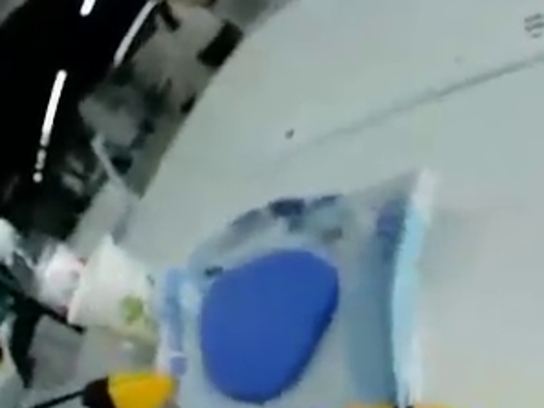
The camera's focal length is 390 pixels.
**Question:** Calculate the distance from point (323, 202) to the pouch near (281, 324). Use metres. Tell me briefly.
**Answer:** roughly 0.065 meters

**Question:** How do the pouch near (281, 324) and point (167, 394) compare, which is closer to the camera? Tell me briefly.
**Answer:** The pouch near (281, 324) is in front.

**Question:** Could you estimate how far point (121, 335) is from the camera, in metres? Tell me briefly.
**Answer:** Approximately 0.269 meters.

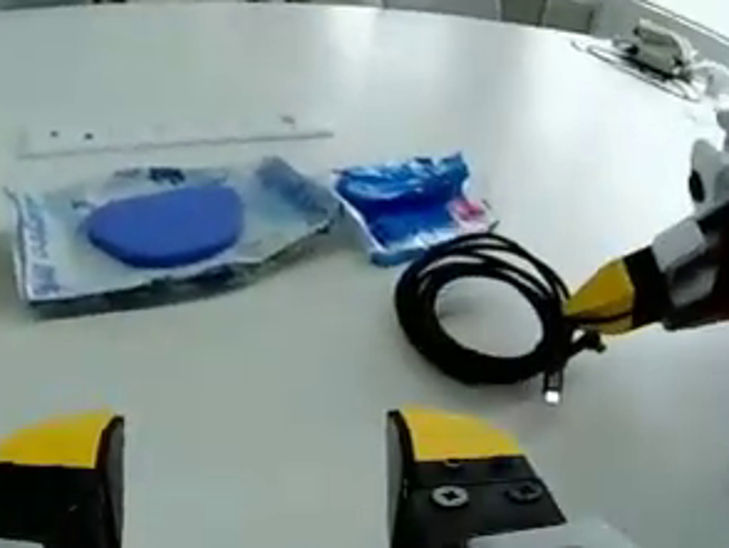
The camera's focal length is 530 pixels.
**Question:** Calculate the distance from the small blue packet near (407, 194) to point (97, 8). Use metres. Tell me briefly.
**Answer:** roughly 0.746 meters

**Question:** How do the small blue packet near (407, 194) and point (172, 30) compare, which is closer to the camera? Tell me briefly.
**Answer:** The small blue packet near (407, 194) is in front.

**Question:** Could you estimate how far point (373, 544) is from the camera, in metres? Tell me briefly.
**Answer:** Approximately 0.207 meters.

